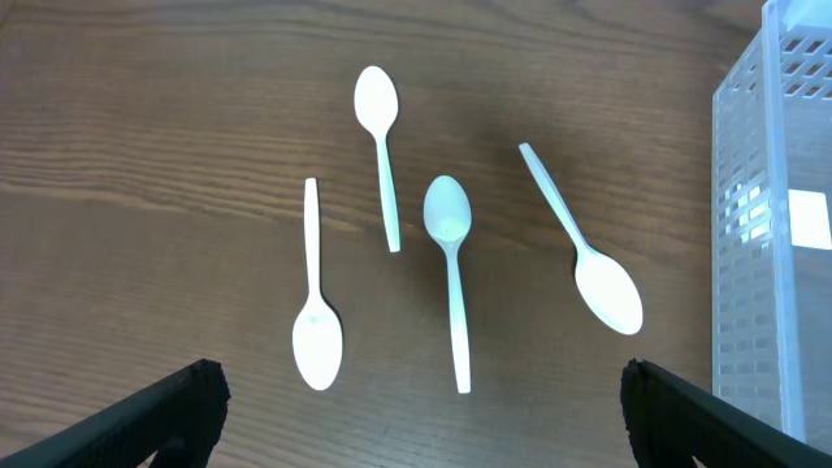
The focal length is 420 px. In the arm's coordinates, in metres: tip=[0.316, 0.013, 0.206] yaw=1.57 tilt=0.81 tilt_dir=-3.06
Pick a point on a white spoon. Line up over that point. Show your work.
White spoon: at (316, 332)
Going straight down, the gripper lands at: (441, 387)
Offset right in the picture: about -0.093 m
Offset up in the picture: about 0.038 m
Picture right, in the arm's axes = (cos(yaw), sin(yaw)) = (cos(1.57), sin(1.57)) = (0.001, 1.000)
Picture up, in the arm's axes = (-sin(yaw), cos(yaw)) = (-1.000, 0.001)
Move = offset right * picture right + offset up * picture up = -0.093 * (0.001, 1.000) + 0.038 * (-1.000, 0.001) = (-0.038, -0.093) m
New position = tip + move = (0.316, 0.013) + (-0.038, -0.093) = (0.278, -0.080) m
Length of the move = sqrt((-0.038)^2 + (-0.093)^2) = 0.100 m
Already lined up (within 0.02 m)? 0.100 >= 0.02, so no
